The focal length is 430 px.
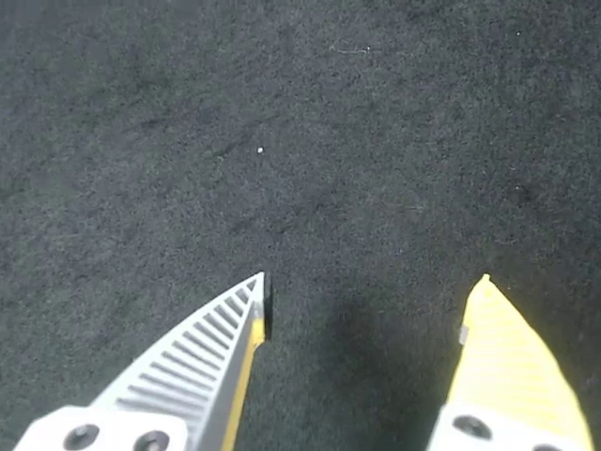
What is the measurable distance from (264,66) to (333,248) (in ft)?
0.27

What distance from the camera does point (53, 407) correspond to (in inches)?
6.49

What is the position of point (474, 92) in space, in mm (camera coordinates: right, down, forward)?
(78, -54, 181)

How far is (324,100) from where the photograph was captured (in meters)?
0.18

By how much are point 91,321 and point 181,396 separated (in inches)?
4.08

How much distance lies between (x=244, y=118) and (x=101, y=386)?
0.395 ft

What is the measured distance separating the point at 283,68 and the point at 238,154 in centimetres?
4.2

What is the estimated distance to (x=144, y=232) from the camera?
0.17 meters

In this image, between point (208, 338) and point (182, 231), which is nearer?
point (208, 338)

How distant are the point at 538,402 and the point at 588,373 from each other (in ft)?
0.39

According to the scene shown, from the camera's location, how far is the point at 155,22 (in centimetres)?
18.4

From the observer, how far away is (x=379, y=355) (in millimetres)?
168

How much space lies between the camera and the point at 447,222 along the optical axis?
174mm

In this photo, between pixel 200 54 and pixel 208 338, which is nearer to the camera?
pixel 208 338

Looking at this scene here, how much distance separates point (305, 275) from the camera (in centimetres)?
17.2

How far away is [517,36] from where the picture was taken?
7.26 inches

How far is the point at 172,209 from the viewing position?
0.17 m

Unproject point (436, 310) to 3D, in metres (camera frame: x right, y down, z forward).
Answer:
(0.058, 0.036, 0.170)

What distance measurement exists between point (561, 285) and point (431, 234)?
5.5 cm

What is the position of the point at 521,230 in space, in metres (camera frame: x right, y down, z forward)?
(0.094, 0.004, 0.174)
